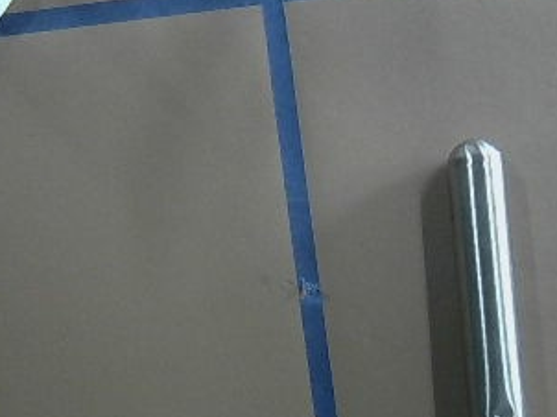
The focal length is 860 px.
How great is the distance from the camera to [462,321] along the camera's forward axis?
0.371 m

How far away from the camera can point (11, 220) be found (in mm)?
387

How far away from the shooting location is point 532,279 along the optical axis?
37.6 centimetres

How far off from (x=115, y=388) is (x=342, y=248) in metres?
0.118

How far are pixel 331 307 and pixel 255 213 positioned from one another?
5.4 cm

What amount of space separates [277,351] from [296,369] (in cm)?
1.2

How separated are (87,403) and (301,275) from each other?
0.110 m

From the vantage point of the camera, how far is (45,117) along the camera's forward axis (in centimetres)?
39.1

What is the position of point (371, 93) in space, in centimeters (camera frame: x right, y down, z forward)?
(4.2, -5.1, 38.6)

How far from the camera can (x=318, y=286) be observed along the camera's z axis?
0.379 metres

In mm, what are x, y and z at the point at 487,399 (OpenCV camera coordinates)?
(90, 82, 358)

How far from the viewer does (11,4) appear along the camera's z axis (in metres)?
0.395

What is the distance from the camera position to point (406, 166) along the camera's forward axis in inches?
15.05

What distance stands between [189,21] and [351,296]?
142 mm

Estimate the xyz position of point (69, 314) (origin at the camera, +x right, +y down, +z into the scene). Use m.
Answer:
(-0.092, 0.047, 0.383)

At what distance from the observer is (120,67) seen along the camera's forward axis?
391 millimetres

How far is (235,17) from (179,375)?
6.33 inches

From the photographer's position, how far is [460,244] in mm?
370
